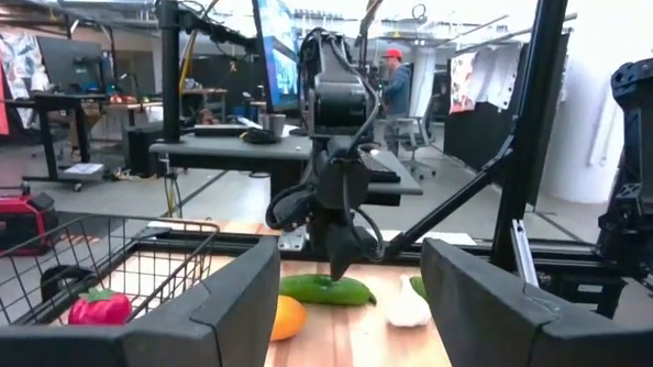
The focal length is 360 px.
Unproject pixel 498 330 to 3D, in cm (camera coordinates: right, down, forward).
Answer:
(3.3, 2.8, 6.8)

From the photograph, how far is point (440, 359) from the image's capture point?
455mm

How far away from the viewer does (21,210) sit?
219.3cm

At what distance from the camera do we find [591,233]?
119.31 inches

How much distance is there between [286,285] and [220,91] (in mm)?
5364

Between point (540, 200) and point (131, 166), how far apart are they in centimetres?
440.3

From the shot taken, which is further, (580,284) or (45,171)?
(45,171)

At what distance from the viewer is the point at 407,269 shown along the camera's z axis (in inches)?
26.79

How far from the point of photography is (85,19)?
4583 mm

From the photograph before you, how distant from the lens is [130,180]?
12.853 ft

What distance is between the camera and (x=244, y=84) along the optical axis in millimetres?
5626

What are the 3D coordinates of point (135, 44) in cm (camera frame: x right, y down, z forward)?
(-264.3, -192.7, 488.3)

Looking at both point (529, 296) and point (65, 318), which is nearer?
point (529, 296)

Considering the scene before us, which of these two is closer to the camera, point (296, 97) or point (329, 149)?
point (329, 149)

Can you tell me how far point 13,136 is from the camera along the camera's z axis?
14.308 ft

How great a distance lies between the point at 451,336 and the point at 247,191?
12.109ft

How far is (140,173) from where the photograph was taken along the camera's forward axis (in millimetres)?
3758

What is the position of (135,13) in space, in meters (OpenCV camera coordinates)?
(-2.598, -2.314, 4.803)

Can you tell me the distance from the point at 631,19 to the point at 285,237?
14.125ft

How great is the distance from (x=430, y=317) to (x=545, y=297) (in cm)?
48.5

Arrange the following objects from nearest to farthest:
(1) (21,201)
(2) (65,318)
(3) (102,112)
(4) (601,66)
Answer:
(2) (65,318) < (1) (21,201) < (4) (601,66) < (3) (102,112)

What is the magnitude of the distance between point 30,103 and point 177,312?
441.6 centimetres

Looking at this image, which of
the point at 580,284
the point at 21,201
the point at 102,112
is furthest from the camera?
the point at 102,112
